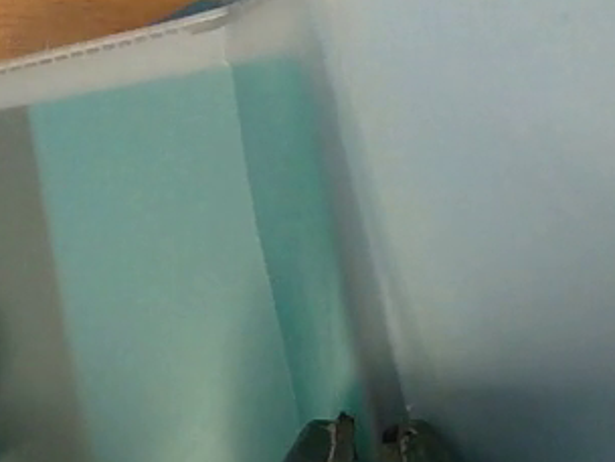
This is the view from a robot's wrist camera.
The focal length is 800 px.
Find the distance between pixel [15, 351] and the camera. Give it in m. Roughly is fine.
about 0.11 m
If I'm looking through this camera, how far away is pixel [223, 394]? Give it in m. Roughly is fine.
about 0.10 m
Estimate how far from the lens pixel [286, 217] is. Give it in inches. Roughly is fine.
about 4 in
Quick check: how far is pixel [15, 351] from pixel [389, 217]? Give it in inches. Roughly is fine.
about 2 in
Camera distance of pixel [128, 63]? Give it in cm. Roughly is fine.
about 10 cm
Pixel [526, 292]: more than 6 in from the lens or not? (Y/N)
N
